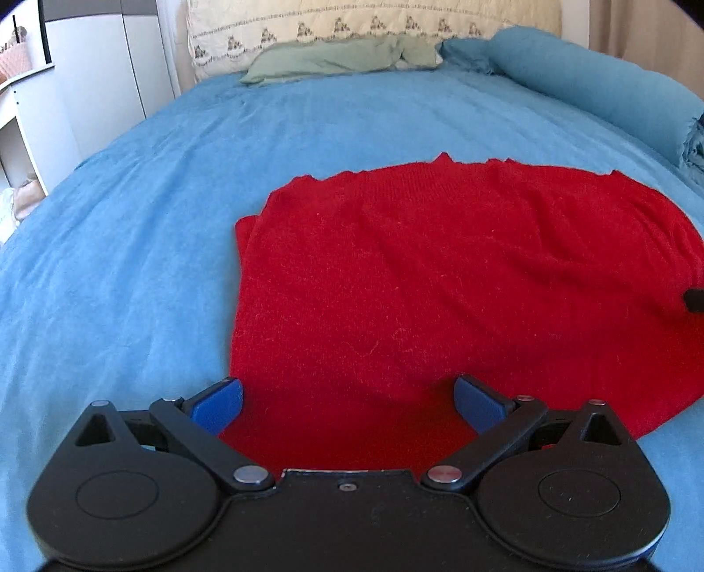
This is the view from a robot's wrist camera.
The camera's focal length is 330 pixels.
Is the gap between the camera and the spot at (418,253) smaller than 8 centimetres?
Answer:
No
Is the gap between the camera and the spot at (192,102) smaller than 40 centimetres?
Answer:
No
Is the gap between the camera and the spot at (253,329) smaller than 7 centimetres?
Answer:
No
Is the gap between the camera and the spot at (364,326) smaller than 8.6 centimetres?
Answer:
No
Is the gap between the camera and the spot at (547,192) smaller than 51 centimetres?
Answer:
Yes
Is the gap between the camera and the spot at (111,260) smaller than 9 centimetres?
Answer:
No
